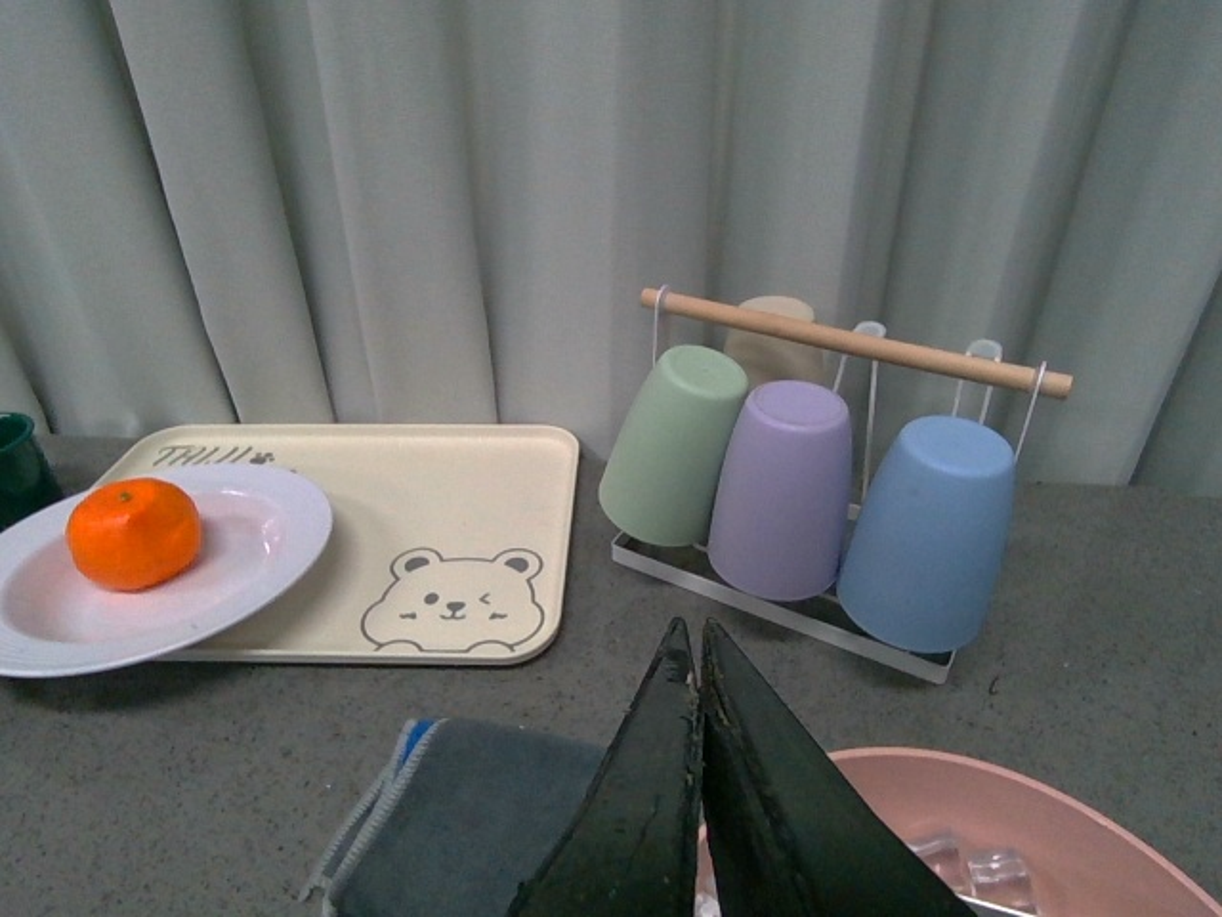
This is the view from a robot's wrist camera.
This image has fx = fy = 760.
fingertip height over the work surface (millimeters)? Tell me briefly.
The tool tip's height over the work surface is 267 mm.
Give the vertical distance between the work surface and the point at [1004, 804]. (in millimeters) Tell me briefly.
Measured up from the work surface, the point at [1004, 804] is at 89 mm.
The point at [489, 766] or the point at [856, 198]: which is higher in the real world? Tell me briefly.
The one that's higher is the point at [856, 198].
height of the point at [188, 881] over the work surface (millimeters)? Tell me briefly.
Relative to the work surface, the height of the point at [188, 881] is 0 mm.
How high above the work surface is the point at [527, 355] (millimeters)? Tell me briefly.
Relative to the work surface, the height of the point at [527, 355] is 86 mm.
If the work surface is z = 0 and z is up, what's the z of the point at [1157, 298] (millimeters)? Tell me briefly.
Measured up from the work surface, the point at [1157, 298] is at 154 mm.
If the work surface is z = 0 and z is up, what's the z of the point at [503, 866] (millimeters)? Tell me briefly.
Measured up from the work surface, the point at [503, 866] is at 17 mm.
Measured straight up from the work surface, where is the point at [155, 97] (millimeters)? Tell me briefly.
Relative to the work surface, the height of the point at [155, 97] is 288 mm.
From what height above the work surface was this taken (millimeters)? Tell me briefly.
The lens's height over the work surface is 339 mm.
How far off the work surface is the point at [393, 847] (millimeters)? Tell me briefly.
Relative to the work surface, the height of the point at [393, 847] is 15 mm.
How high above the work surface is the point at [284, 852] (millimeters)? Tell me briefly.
Relative to the work surface, the height of the point at [284, 852] is 0 mm.
